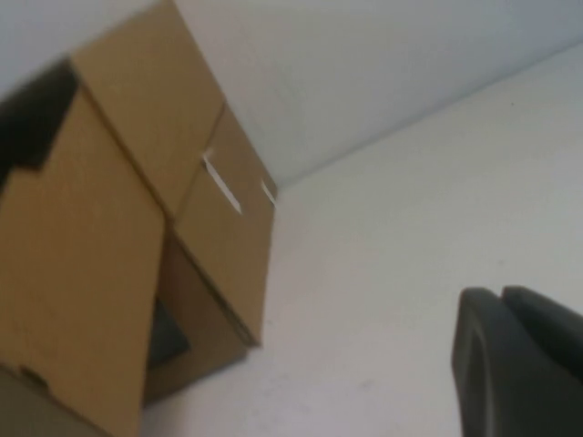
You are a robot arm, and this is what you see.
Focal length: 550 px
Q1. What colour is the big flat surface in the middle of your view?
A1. It is white or off-white.

Q2. What's the depth to the spot located at [119, 237], in inches?
A2. 15.4 inches.

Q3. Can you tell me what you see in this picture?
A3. A blurry, tilted view shows brown, cardboard-like panels on the left beside a plain pale surface, with a dark gripper finger at the lower right.

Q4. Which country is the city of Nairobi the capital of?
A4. Nairobi is the capital of Kenya.

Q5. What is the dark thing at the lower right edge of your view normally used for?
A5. Gripping and holding objects.

